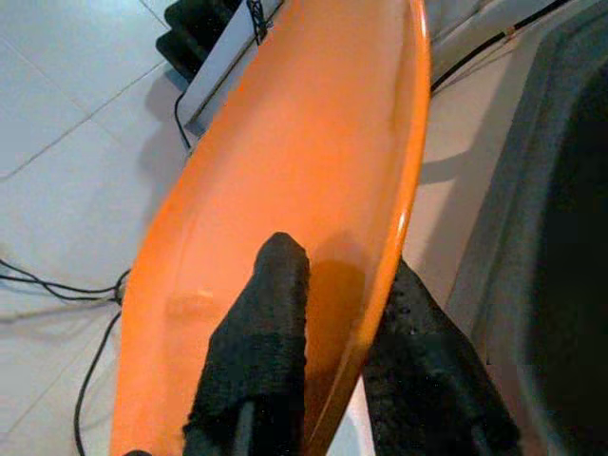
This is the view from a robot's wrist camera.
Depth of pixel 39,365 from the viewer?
approx. 611 mm
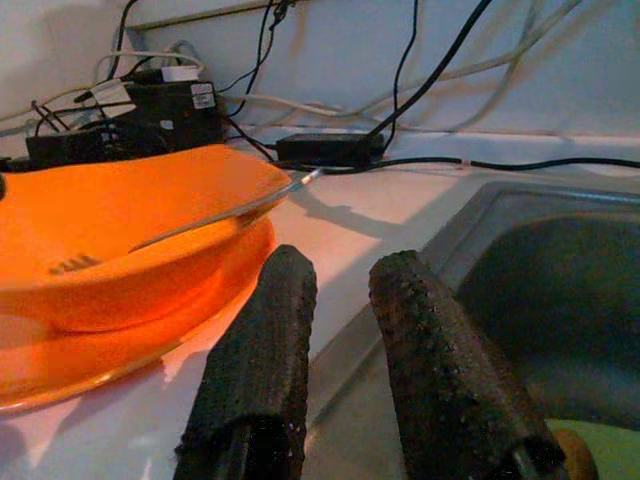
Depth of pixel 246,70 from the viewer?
approx. 584 mm
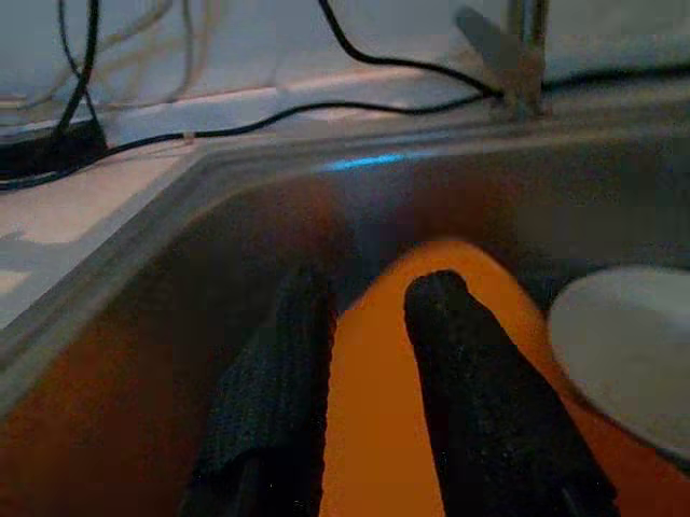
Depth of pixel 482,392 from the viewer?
approx. 64 mm
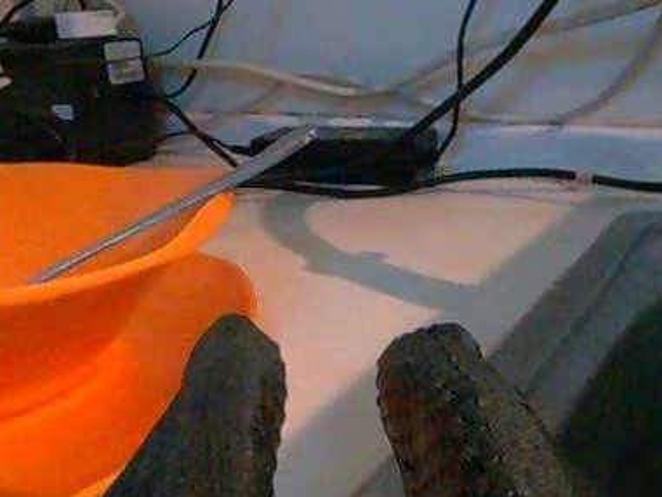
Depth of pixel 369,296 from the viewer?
approx. 318 mm
